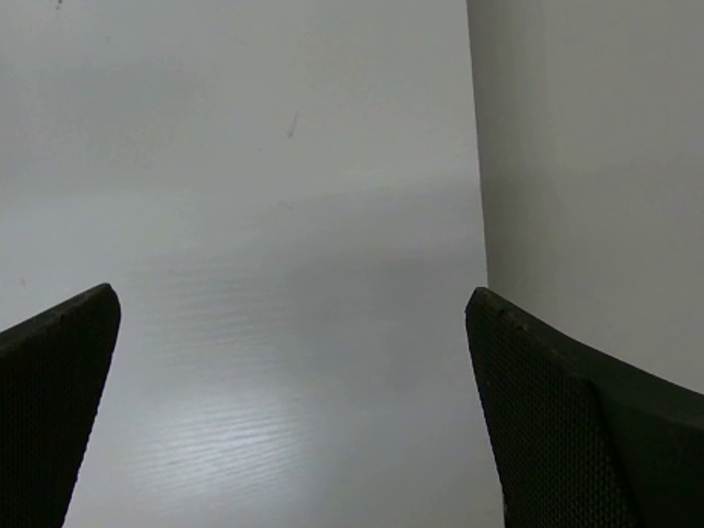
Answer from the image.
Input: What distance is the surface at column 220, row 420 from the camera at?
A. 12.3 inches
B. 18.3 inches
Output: A
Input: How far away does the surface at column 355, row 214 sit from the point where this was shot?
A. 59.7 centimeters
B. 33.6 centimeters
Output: B
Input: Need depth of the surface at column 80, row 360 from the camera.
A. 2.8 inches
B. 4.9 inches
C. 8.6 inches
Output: B
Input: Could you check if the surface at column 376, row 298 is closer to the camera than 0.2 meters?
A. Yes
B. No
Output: B
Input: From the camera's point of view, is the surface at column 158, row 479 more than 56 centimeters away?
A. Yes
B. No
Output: B
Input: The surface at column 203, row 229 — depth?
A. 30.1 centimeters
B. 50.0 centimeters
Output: A
